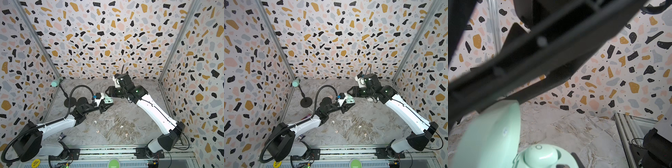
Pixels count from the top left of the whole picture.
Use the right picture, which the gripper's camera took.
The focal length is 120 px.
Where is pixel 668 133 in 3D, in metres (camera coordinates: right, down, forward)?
(0.270, 0.118, 0.319)

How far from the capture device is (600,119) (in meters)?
0.626

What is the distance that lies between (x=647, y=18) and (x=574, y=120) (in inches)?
20.07

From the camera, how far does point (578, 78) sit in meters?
0.678

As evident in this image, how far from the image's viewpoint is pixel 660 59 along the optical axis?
0.590 meters

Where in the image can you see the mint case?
(489,147)

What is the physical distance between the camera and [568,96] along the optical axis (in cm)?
72.1

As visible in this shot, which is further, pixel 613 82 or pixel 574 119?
pixel 613 82

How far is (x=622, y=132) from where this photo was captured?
545 millimetres

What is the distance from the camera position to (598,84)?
2.200 ft

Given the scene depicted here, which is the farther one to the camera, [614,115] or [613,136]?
[614,115]

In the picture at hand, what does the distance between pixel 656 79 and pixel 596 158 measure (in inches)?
18.26

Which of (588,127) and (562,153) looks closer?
(562,153)

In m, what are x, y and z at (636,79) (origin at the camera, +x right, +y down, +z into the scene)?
(0.371, -0.018, 0.631)

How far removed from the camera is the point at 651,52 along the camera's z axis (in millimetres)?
589

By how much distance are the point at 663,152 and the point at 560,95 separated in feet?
1.627

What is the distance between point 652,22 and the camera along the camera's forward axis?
55.8 centimetres

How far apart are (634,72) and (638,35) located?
0.154m
